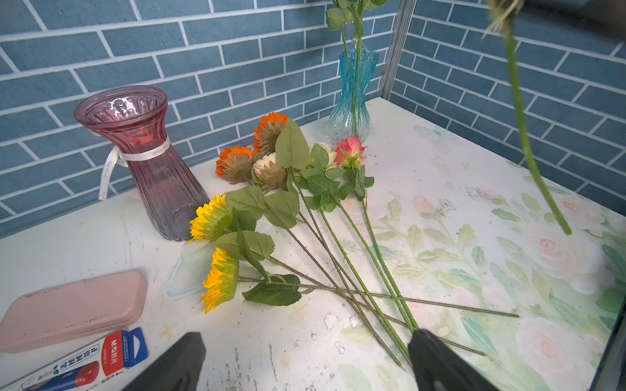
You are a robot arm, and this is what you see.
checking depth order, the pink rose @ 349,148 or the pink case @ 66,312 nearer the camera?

the pink case

